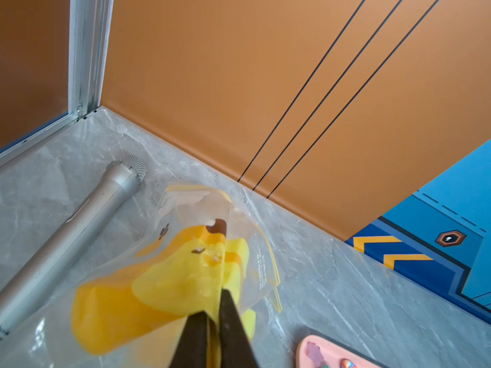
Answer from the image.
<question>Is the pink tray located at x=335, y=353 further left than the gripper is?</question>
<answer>No.</answer>
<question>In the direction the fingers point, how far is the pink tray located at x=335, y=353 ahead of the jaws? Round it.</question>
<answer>I'd say 10 cm.</answer>
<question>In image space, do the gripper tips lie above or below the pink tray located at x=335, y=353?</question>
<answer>The gripper tips appear above the pink tray located at x=335, y=353 in the camera image.</answer>
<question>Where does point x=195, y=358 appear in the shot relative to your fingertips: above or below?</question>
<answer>Point x=195, y=358 appears below the fingertips in the shot.</answer>
